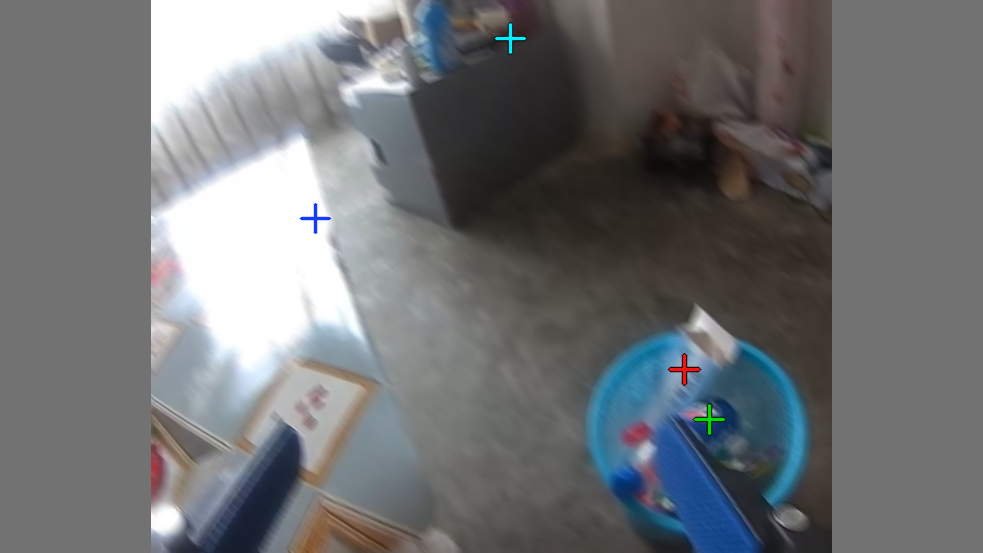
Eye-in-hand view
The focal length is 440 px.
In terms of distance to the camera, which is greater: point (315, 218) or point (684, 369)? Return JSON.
{"estimate": "point (684, 369)"}
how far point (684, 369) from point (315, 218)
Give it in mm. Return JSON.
{"estimate_mm": 407}
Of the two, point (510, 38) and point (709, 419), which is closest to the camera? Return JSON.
{"estimate": "point (709, 419)"}
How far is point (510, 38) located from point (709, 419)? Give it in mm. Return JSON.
{"estimate_mm": 1053}
